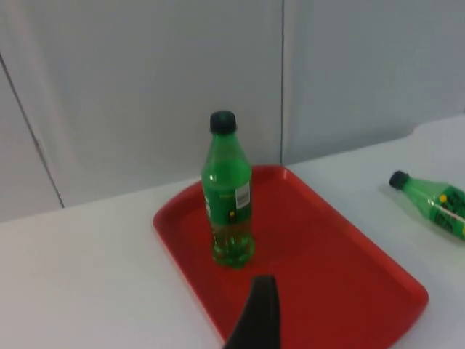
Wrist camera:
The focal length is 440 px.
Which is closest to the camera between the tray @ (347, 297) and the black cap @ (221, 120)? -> the black cap
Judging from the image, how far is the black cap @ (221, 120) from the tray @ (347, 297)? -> 28.6 cm
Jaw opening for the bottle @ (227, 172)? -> 5.7 cm
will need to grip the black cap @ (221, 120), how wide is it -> 2.8 cm
